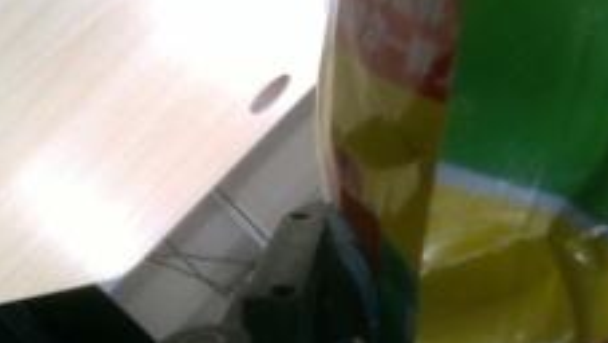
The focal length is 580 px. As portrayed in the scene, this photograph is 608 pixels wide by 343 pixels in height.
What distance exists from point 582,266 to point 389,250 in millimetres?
24

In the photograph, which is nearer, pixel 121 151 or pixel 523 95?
pixel 523 95

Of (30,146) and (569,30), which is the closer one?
(569,30)

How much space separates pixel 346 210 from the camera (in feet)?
0.268

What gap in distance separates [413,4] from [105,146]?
362 mm

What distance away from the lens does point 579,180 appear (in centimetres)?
6.3

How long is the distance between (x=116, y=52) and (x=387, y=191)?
28.4cm

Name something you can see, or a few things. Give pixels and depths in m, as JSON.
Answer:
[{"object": "pouch", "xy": [507, 154], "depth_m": 0.062}]

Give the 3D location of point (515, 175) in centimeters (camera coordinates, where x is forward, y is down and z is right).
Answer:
(6.3, 0.0, 2.4)

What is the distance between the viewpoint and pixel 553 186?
63 mm

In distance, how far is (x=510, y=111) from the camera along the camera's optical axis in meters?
0.060

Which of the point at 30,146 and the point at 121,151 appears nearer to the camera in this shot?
the point at 30,146

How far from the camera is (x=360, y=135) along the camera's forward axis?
0.245ft

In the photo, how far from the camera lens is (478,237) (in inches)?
2.58

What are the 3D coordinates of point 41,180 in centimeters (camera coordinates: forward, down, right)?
(37.2, 0.6, -15.3)

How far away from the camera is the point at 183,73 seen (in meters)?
0.403

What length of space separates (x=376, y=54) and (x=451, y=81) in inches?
0.47

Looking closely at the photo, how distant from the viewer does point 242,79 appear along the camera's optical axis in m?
0.484
